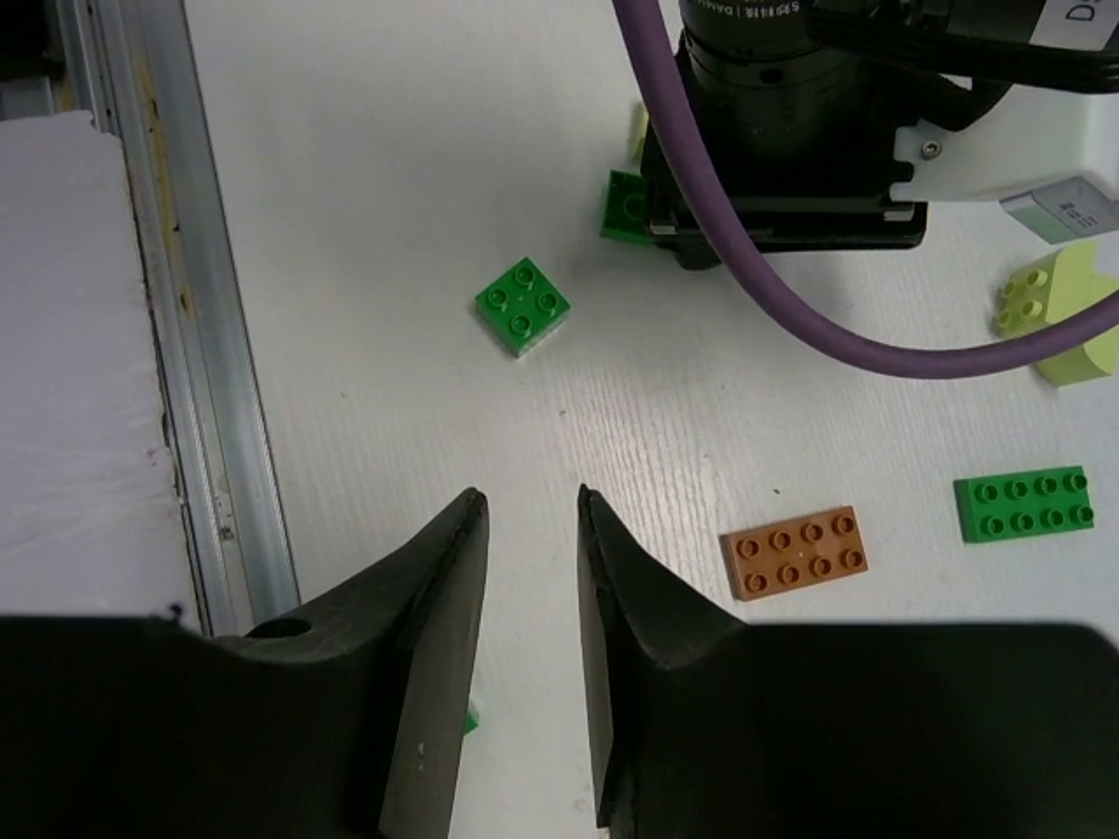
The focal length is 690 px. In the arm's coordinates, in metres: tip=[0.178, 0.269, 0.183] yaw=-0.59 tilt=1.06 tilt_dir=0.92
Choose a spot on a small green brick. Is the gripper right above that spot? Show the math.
Small green brick: at (521, 306)
Going straight down, the gripper lands at: (505, 526)
Gap right in the image ≈ 0.005 m
Gap up in the image ≈ 0.098 m
Image right, in the arm's axes = (cos(yaw), sin(yaw)) = (cos(-0.59), sin(-0.59)) = (0.831, -0.556)
Image up, in the arm's axes = (-sin(yaw), cos(yaw)) = (0.556, 0.831)
Move = gap right · image right + gap up · image up = 0.005 · (0.831, -0.556) + 0.098 · (0.556, 0.831) = (0.059, 0.079) m
New position = tip + move = (0.178, 0.269) + (0.059, 0.079) = (0.237, 0.348) m
Length of the move = √(0.059² + 0.079²) = 0.099 m
Lined up (within 0.02 m)? 0.099 ≥ 0.02, so no
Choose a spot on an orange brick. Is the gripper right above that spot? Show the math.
Orange brick: at (801, 551)
Going straight down, the gripper lands at: (505, 526)
Gap right in the image ≈ 0.139 m
Gap up in the image ≈ -0.010 m
Image right, in the arm's axes = (cos(yaw), sin(yaw)) = (cos(-0.59), sin(-0.59)) = (0.831, -0.556)
Image up, in the arm's axes = (-sin(yaw), cos(yaw)) = (0.556, 0.831)
Move = gap right · image right + gap up · image up = 0.139 · (0.831, -0.556) + (-0.010) · (0.556, 0.831) = (0.110, -0.086) m
New position = tip + move = (0.178, 0.269) + (0.110, -0.086) = (0.288, 0.183) m
Length of the move = √(0.110² + (-0.086)²) = 0.140 m
Lined up (within 0.02 m)? 0.140 ≥ 0.02, so no
